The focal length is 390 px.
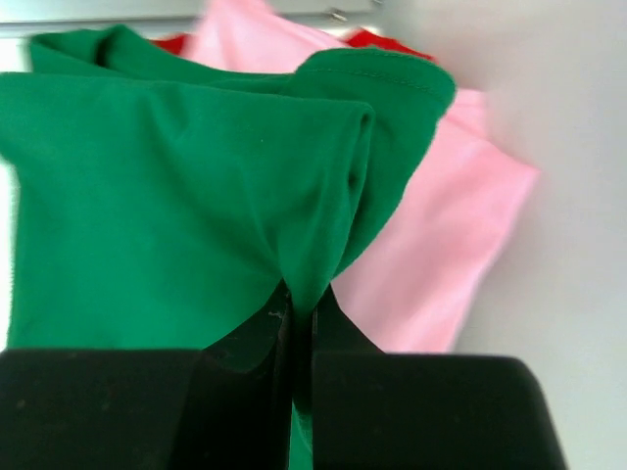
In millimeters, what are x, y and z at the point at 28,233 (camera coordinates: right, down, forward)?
(-122, 1, 158)

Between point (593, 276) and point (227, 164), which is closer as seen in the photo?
point (227, 164)

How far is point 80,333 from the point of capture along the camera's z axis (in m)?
0.155

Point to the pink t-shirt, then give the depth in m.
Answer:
(441,225), 0.255 m

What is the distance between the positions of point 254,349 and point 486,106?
241 mm

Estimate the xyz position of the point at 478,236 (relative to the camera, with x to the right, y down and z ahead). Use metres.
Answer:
(0.102, 0.003, 0.251)

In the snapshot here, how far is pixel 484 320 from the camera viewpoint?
305 millimetres

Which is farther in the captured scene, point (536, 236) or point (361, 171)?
point (536, 236)

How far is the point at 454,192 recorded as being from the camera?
25.0cm

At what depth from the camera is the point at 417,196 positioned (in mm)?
247

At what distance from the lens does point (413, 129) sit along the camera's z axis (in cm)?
13.7

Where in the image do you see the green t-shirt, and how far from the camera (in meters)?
(177,195), 0.150 meters

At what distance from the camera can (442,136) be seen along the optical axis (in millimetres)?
244

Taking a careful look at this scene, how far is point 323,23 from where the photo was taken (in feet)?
0.917

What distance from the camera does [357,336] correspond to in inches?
3.44

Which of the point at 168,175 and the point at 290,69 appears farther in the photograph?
the point at 290,69

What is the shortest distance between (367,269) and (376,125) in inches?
4.93

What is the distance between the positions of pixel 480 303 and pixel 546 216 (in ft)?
0.315

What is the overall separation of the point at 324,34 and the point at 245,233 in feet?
0.492
